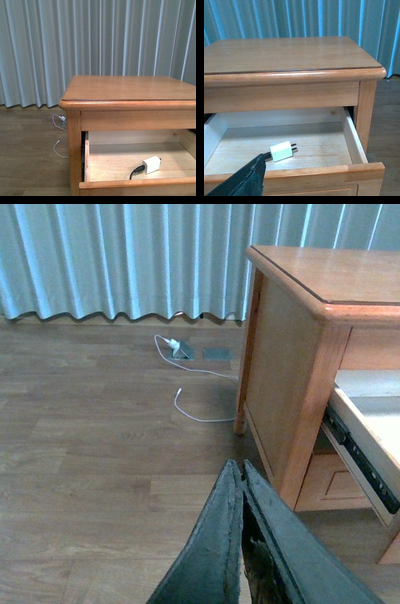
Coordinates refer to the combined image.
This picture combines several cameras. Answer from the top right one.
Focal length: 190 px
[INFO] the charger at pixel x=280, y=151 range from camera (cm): 44
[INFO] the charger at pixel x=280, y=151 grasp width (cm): 4
